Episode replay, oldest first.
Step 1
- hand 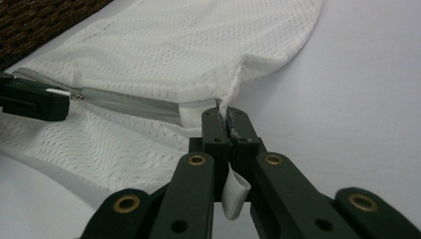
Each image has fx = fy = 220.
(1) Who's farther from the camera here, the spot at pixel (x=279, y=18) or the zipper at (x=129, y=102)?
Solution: spot at pixel (x=279, y=18)
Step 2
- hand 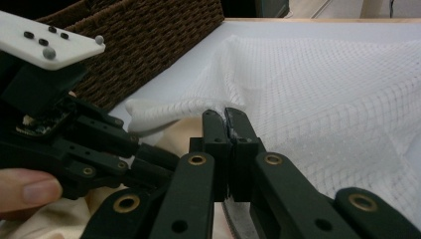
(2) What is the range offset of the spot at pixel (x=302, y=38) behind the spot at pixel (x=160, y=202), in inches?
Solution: 10.5
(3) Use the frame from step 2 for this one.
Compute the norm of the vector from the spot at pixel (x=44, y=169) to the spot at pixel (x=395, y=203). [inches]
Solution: 8.8
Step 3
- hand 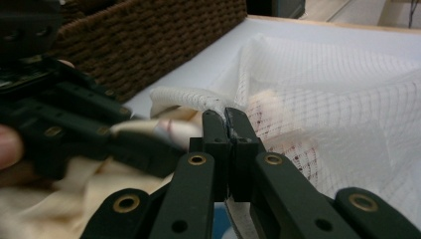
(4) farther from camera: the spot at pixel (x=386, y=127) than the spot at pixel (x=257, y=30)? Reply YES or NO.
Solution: NO
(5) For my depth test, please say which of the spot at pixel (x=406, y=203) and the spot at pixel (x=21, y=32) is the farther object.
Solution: spot at pixel (x=406, y=203)
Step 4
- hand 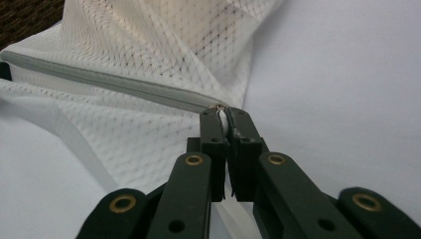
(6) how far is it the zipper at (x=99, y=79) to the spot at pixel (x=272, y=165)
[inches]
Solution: 6.5
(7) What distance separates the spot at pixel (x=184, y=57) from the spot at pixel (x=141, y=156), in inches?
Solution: 3.1
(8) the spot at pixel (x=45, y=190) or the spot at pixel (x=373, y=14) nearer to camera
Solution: spot at pixel (x=45, y=190)
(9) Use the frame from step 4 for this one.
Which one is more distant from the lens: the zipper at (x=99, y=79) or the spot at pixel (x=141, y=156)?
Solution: zipper at (x=99, y=79)
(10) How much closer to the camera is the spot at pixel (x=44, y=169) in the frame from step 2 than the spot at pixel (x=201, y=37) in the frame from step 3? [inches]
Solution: 9.5
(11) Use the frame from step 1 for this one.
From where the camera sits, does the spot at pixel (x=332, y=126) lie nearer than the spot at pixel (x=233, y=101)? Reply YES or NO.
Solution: YES
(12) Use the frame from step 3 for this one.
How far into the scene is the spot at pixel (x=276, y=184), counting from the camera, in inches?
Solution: 2.4
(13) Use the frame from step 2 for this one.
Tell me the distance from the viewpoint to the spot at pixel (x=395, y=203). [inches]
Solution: 5.5
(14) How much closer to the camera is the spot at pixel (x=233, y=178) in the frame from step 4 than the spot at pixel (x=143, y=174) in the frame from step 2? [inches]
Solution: 3.0
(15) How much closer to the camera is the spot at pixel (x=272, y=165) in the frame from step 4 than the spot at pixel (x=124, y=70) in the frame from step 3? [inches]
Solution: 9.1
